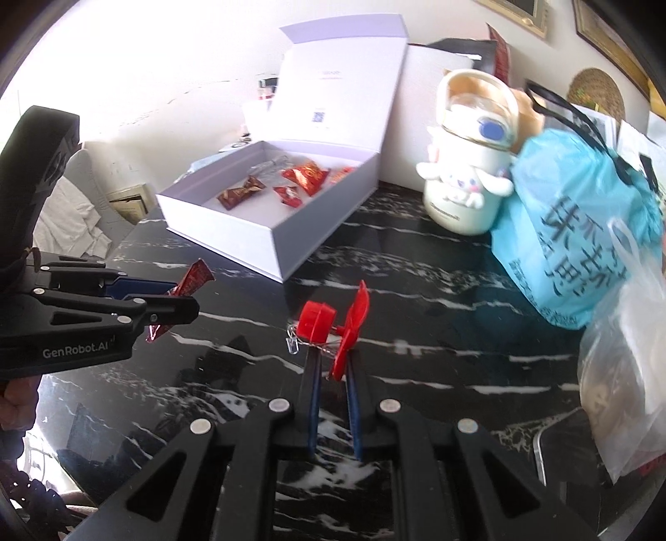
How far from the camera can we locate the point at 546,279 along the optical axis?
16.6cm

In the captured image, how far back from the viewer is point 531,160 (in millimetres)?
158

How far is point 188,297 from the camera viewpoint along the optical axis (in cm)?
14.9

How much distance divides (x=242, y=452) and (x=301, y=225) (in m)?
0.197

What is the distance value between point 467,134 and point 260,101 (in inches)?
15.50

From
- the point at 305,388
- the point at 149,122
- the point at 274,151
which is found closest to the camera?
the point at 305,388

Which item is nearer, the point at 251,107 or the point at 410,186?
the point at 410,186

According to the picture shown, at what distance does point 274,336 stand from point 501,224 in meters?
0.282

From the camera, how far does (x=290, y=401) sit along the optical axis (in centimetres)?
7.6

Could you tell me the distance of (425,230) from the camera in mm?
288

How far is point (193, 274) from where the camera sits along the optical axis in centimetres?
15.7

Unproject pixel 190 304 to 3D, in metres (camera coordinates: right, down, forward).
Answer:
(-0.092, 0.011, 0.149)

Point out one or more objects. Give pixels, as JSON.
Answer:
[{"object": "small red fan toy", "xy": [333, 329]}, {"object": "small metal clip", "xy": [292, 343]}]

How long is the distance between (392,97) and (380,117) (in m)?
0.039

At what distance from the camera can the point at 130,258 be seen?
275 millimetres

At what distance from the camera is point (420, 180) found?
33.5cm

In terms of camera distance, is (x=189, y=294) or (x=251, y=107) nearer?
(x=189, y=294)

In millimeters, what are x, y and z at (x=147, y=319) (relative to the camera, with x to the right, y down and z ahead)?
(-103, 18, 115)
